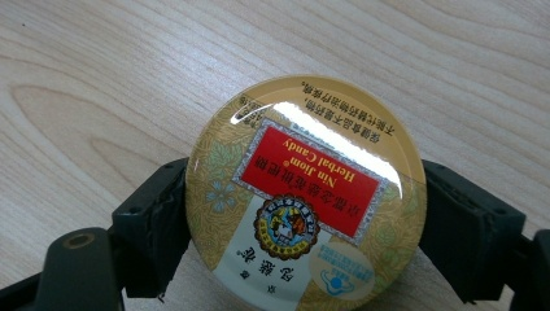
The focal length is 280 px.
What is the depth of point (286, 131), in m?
0.07
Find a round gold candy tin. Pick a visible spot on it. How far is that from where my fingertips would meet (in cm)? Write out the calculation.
Where the fingertips would meet: pixel (296, 171), depth: about 11.2 cm
Round gold candy tin: pixel (306, 191), depth: about 6.9 cm
Ahead = object depth - fingertip depth = 6.9 - 11.2 = -4.3 cm
Right of the fingertips: about -0.1 cm
Down from the fingertips: about 0.2 cm
Straight-line distance = sqrt(ahead^2 + right^2 + down^2) = sqrt((-4.3)^2 + (-0.1)^2 + 0.2^2) = 4.3 cm
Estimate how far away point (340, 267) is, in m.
0.08
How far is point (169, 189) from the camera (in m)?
0.07
